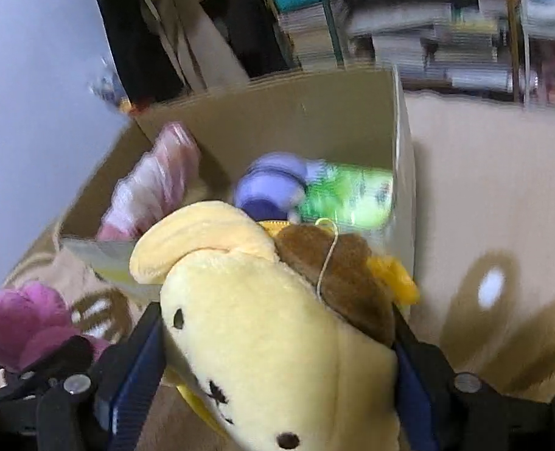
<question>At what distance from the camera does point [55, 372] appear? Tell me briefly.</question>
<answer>The z-distance from the camera to point [55, 372] is 165 mm.</answer>
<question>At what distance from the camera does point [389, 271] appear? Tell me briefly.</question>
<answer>The z-distance from the camera to point [389, 271] is 112 mm.</answer>
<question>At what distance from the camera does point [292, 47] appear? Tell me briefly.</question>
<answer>The z-distance from the camera to point [292, 47] is 1055 mm.</answer>
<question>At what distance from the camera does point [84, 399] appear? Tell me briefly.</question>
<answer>The z-distance from the camera to point [84, 399] is 69 mm.</answer>
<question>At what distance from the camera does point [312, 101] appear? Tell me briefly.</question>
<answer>The z-distance from the camera to point [312, 101] is 275 mm.</answer>
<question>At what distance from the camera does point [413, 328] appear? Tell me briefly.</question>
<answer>The z-distance from the camera to point [413, 328] is 233 mm.</answer>
